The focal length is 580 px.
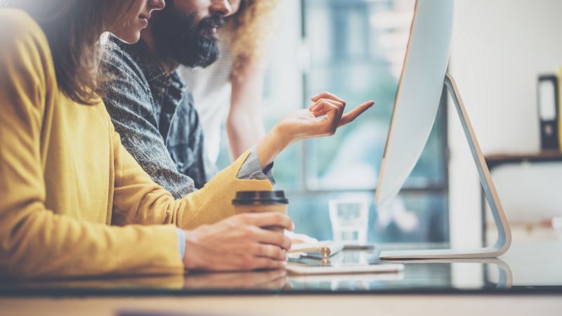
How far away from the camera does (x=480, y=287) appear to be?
1.97 ft

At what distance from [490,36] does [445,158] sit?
2.49 ft

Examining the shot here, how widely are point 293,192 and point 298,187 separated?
0.15ft

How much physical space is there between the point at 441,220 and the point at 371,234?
23.2 inches

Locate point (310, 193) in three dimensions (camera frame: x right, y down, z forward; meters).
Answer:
(0.19, 0.23, 3.72)

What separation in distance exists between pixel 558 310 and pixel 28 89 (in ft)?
2.23

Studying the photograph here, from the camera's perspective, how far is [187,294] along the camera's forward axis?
0.60 metres

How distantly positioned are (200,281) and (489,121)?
2912 millimetres

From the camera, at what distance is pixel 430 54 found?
0.90m

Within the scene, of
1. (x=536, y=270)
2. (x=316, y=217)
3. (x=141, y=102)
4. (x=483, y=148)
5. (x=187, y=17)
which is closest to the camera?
(x=536, y=270)

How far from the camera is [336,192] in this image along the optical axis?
3.69 meters

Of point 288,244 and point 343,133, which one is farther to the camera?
point 343,133

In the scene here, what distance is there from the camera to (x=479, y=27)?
332 cm

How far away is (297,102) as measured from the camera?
3857 millimetres

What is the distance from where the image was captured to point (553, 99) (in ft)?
9.67

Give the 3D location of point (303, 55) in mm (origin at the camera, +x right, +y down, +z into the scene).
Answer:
(148, -669, 3785)

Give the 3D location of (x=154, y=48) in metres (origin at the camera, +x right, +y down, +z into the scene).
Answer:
(-0.38, -0.32, 1.73)

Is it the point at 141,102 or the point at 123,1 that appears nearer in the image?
the point at 123,1

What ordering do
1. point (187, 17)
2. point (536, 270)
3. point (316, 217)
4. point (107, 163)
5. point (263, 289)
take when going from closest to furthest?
1. point (263, 289)
2. point (536, 270)
3. point (107, 163)
4. point (187, 17)
5. point (316, 217)

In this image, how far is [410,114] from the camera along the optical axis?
883 millimetres

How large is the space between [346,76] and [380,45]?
1.05 feet

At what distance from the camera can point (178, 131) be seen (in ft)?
5.80

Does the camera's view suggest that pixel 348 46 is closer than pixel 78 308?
No
